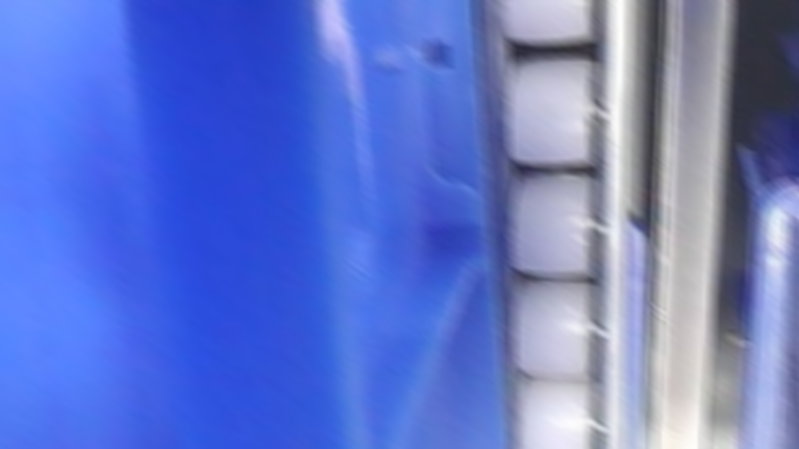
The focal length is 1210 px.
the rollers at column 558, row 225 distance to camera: 34.6 cm
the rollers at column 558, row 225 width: 2.3 cm
